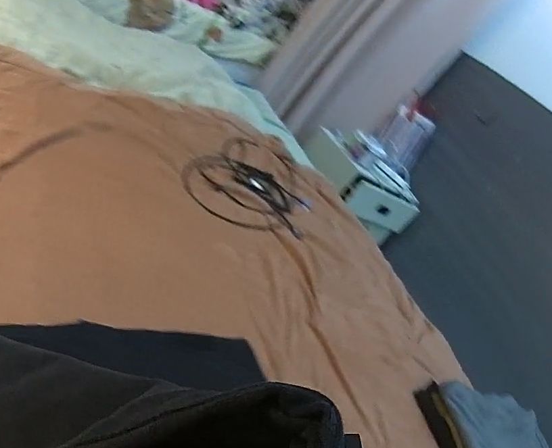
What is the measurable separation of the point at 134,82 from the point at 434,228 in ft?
4.545

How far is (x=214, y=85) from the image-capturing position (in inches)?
40.44

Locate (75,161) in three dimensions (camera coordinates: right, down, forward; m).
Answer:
(-0.310, -0.113, 0.598)

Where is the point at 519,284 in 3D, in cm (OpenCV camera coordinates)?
(95.1, 19.2, 142.8)

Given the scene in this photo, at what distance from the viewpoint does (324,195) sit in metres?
1.054

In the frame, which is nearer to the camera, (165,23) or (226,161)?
(226,161)

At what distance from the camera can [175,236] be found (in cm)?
59.2

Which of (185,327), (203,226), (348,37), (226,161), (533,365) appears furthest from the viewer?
(348,37)

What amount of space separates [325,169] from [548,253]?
94.9 centimetres

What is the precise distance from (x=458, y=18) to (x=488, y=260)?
44.44 inches

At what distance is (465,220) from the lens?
166.3 centimetres

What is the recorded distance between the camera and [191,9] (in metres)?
1.428

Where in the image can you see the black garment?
(49, 409)

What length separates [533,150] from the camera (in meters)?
1.502

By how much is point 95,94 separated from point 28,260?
0.483 m

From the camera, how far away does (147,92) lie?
0.886 meters

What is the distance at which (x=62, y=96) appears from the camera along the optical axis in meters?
0.709

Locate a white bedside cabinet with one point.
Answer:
[380,200]

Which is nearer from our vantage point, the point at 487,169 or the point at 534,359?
the point at 534,359
